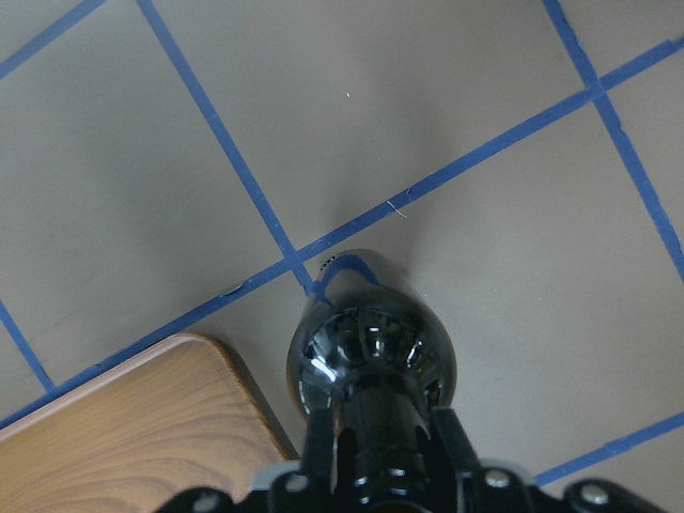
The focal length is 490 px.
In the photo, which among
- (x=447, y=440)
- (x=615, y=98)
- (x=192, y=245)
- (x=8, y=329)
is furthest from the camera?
(x=8, y=329)

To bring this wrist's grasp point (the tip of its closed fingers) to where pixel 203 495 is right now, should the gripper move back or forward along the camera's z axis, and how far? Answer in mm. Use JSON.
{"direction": "back", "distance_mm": 55}

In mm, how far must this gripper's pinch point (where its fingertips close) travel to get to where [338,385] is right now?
34

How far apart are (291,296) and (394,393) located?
22.0cm

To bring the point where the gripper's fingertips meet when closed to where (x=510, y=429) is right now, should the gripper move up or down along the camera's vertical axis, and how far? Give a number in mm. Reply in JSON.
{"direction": "down", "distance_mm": 73}

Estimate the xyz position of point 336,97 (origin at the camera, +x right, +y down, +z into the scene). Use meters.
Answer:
(-0.009, -0.111, 0.352)

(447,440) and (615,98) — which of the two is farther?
(615,98)

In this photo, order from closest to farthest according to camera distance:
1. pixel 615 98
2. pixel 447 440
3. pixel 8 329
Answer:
pixel 447 440
pixel 615 98
pixel 8 329

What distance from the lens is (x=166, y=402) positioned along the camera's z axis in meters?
0.402

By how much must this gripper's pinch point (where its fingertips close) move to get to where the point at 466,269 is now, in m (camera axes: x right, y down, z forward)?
(0.075, -0.048, 0.200)

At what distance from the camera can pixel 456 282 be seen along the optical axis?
36.2cm

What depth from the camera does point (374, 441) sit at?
137 millimetres

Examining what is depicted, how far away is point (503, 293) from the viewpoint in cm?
35.9

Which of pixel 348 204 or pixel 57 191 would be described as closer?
pixel 348 204

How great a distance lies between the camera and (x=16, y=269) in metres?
0.404

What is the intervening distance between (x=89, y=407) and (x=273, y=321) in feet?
0.588

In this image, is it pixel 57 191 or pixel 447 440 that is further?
pixel 57 191

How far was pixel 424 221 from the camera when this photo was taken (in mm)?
358

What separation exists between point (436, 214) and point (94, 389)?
31.4cm

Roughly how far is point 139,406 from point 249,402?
0.311 feet

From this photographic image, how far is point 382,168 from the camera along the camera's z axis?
1.168ft

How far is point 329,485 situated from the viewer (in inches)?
4.59

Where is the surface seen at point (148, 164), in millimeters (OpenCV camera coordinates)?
(-153, -68, 377)

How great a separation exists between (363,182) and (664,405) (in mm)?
272

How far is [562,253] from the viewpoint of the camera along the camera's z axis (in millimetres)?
350

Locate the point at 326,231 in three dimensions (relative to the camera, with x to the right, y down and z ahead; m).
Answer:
(-0.016, -0.016, 0.368)

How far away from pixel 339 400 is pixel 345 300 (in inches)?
1.94
